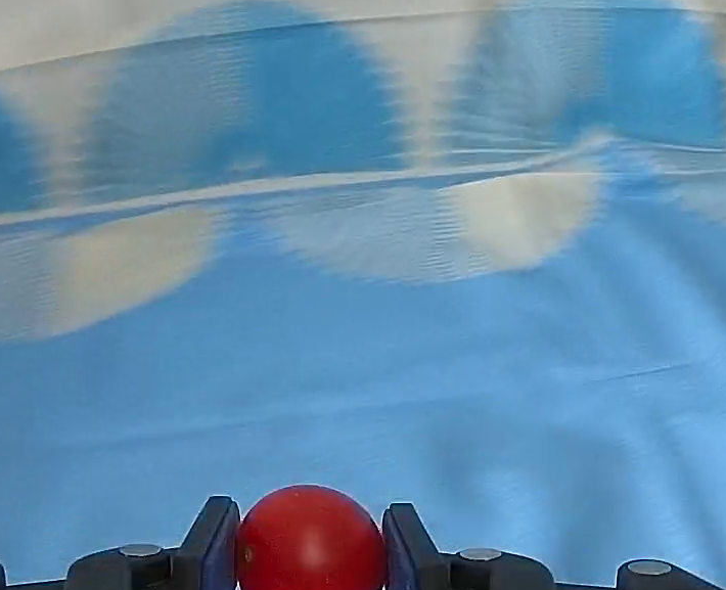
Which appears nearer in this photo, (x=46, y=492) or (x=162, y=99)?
(x=46, y=492)

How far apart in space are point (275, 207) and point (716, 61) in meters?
0.387

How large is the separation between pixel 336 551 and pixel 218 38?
0.523 meters

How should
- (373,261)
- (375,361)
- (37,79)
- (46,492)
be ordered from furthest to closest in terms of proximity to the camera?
(37,79) > (373,261) > (375,361) > (46,492)

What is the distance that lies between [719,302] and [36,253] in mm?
486

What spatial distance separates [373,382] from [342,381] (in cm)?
1.8

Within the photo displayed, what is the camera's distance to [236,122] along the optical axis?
59.6cm

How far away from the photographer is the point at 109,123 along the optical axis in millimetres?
582

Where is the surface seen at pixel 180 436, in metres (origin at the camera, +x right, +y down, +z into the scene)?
(-0.097, 0.075, 0.396)

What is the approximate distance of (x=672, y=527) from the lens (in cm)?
30.8

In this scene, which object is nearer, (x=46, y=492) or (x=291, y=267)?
(x=46, y=492)

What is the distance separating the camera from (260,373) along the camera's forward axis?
1.427 ft

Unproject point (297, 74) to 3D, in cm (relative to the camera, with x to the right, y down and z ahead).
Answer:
(-5.1, -17.5, 58.9)

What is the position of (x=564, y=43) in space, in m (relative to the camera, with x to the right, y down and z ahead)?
(0.166, -0.206, 0.590)

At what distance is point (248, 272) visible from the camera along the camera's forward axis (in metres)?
0.527

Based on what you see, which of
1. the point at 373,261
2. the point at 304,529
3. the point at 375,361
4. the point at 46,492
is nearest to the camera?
the point at 304,529

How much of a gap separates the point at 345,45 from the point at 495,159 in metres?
0.150

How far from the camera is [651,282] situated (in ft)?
1.510

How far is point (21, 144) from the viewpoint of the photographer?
57.7 cm

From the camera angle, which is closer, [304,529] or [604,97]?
[304,529]

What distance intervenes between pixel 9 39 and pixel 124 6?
0.098m

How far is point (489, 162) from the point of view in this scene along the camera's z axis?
60.5cm

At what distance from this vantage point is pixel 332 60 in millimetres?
589
